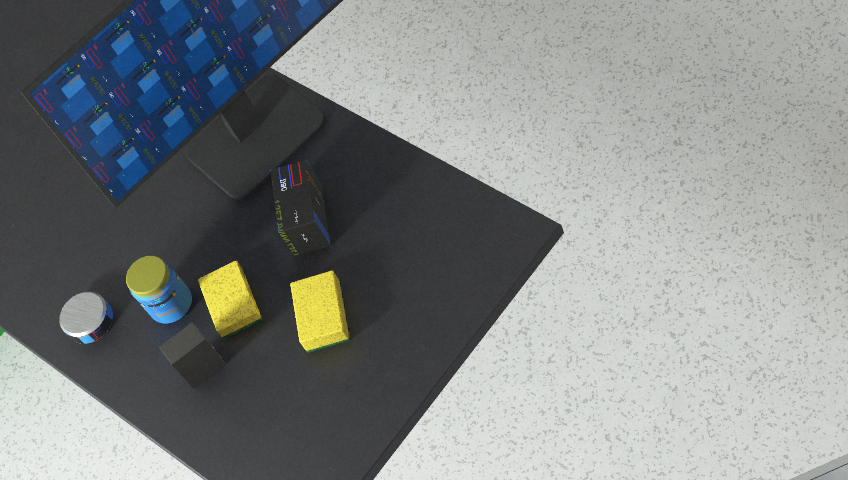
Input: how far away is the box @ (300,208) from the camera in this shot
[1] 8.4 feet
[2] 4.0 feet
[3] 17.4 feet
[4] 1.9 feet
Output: [1] 8.4 feet
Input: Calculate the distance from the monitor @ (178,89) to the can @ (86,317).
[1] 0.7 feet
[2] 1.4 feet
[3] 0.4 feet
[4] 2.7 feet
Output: [2] 1.4 feet
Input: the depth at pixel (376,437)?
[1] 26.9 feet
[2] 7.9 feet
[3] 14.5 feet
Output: [2] 7.9 feet
